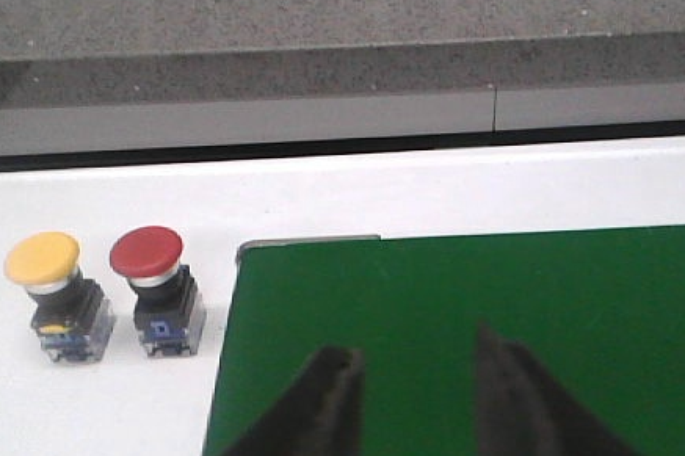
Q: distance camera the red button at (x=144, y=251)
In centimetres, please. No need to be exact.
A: The camera is 42 cm from the red button at (x=144, y=251).
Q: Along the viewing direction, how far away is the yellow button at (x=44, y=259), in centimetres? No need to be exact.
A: The yellow button at (x=44, y=259) sits about 41 cm away.
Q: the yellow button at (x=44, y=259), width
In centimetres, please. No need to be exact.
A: Something like 4 cm.
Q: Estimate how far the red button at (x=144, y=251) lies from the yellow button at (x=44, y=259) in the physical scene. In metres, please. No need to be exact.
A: About 0.05 m, straight-line.
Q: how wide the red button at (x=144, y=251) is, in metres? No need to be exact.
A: 0.04 m
